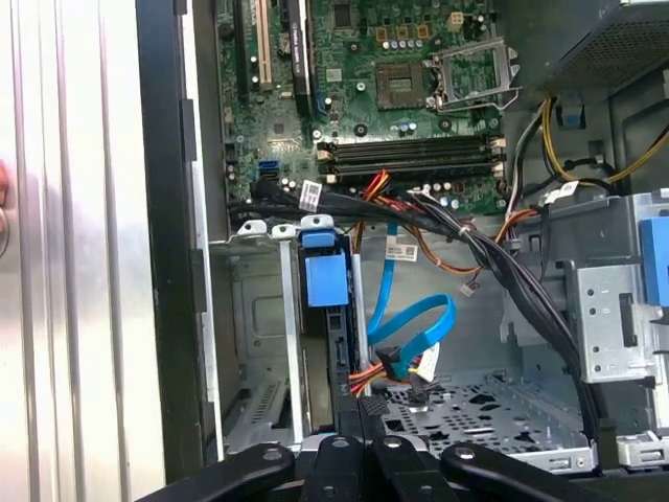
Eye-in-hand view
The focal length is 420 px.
The disk at <324, 280> lies at roughly 218 millimeters from the camera.
The spot at <94, 136> lies at roughly 379 millimeters from the camera.
The spot at <289, 318> lies at roughly 221 millimeters from the camera.
The spot at <381, 231> lies at roughly 372 millimeters from the camera.
The spot at <128, 304> lies at roughly 376 millimeters from the camera.
The spot at <175, 51> lies at roughly 203 millimeters from the camera.
